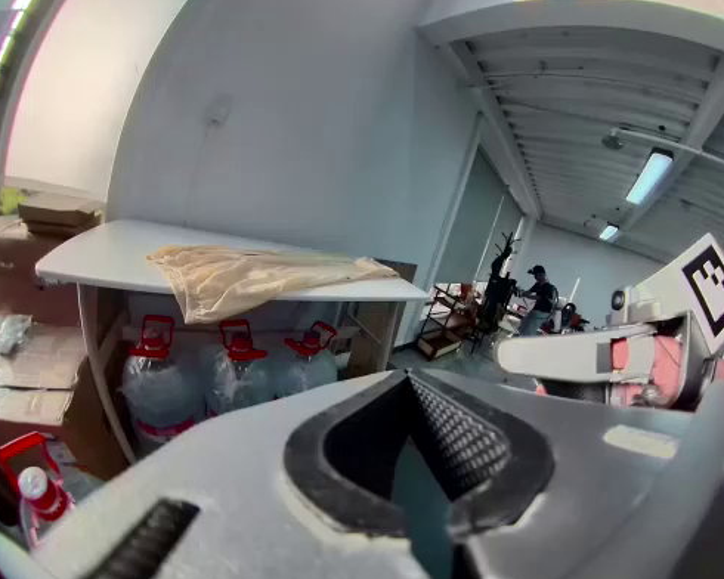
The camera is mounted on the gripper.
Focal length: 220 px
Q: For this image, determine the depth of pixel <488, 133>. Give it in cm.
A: About 193.6 centimeters.
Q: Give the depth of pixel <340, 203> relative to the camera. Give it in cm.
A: About 126.9 centimeters.
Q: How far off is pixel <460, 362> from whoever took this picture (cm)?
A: The camera is 249.9 centimeters from pixel <460, 362>.
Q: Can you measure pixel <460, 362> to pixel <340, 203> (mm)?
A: Around 2289 millimeters, point to point.
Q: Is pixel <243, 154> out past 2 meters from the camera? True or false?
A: False
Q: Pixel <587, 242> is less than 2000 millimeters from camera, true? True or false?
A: False
